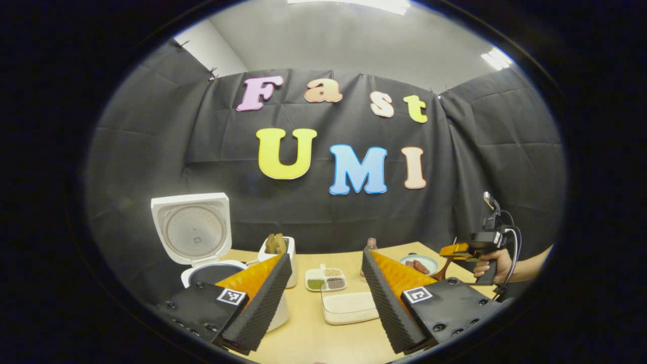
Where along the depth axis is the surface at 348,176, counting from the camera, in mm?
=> From the viewpoint of this photo, the surface at 348,176 is 1004 mm away.
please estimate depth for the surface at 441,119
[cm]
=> The camera is separated from the surface at 441,119 by 98.9 cm.
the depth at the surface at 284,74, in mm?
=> The z-distance from the camera to the surface at 284,74 is 952 mm.
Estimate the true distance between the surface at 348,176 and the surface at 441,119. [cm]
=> In the real scene, the surface at 348,176 and the surface at 441,119 are separated by 100.7 cm, point to point.
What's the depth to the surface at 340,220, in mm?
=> From the viewpoint of this photo, the surface at 340,220 is 1003 mm away.
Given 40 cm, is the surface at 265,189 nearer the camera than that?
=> No.
